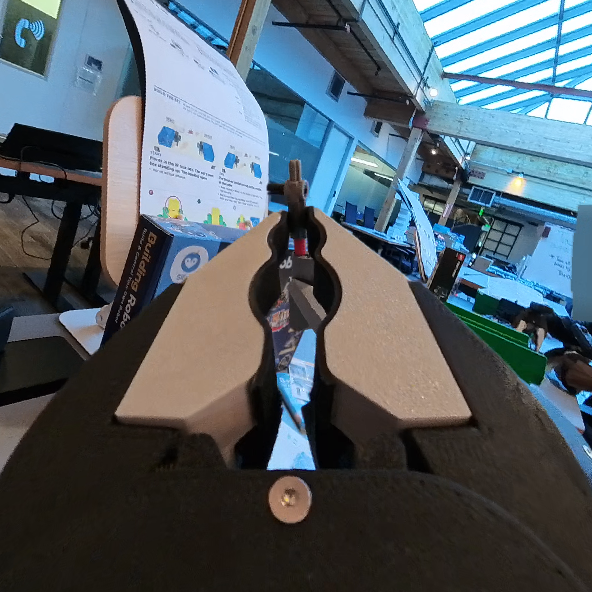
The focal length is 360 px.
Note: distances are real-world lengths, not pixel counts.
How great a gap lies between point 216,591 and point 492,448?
45 millimetres

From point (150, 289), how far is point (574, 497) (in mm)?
351

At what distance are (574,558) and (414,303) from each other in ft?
0.164

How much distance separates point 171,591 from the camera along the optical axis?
0.048 metres

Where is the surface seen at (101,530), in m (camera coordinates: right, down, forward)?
(-0.025, 0.030, 0.052)

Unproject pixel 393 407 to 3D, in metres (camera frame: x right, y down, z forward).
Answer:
(0.018, 0.019, 0.069)

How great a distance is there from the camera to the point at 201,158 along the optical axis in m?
0.501

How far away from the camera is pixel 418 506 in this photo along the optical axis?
0.176ft

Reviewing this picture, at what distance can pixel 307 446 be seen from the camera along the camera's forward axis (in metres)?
0.492

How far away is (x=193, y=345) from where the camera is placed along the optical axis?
0.264 feet

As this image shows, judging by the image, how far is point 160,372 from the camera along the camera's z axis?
0.248ft

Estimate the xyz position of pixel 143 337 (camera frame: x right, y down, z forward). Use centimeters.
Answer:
(-3.3, 0.8, 8.3)

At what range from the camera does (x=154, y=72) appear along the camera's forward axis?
1.356ft

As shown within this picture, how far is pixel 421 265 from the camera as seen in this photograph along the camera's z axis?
57.22 inches

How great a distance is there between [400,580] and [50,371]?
0.513 meters

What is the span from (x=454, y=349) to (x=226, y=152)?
1.786ft

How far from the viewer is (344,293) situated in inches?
3.64
